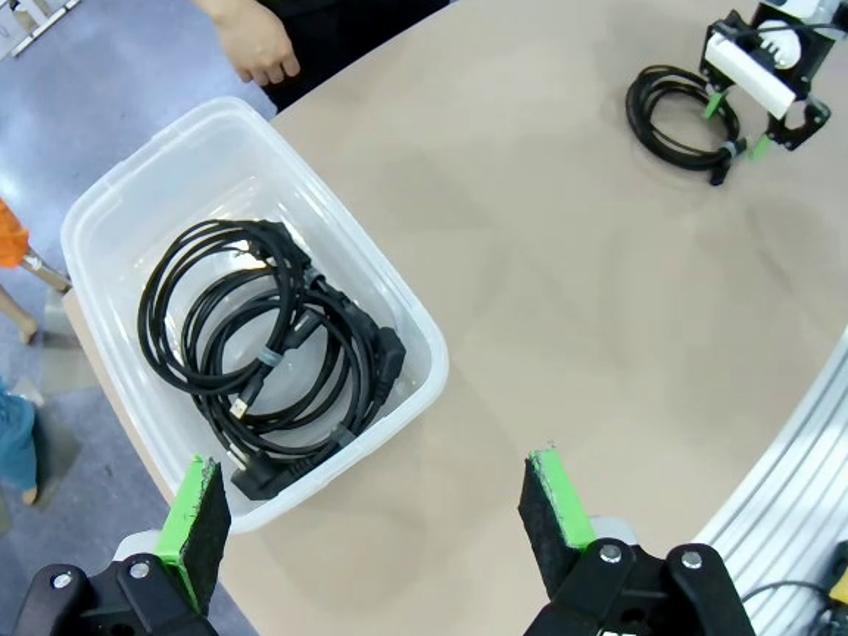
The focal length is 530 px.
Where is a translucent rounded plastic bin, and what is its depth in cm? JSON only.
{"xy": [218, 164], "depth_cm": 48.9}
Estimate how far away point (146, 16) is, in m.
2.044
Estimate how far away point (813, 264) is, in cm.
42.3
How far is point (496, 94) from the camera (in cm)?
53.3
